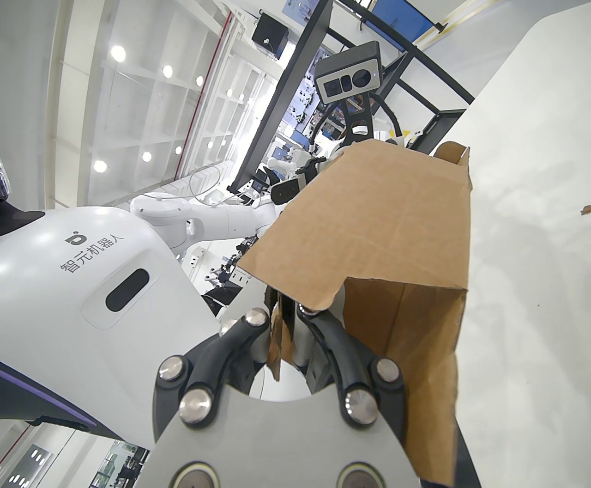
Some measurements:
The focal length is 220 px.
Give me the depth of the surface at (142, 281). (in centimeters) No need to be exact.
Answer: Roughly 29 cm
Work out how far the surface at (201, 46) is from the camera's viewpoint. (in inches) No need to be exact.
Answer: Roughly 159 in
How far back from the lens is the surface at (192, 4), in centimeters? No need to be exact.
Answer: Roughly 332 cm
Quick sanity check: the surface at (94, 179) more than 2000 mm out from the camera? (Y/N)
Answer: Y
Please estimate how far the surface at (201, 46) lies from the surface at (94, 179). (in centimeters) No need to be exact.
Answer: Roughly 313 cm
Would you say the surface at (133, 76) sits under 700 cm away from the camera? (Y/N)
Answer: Y
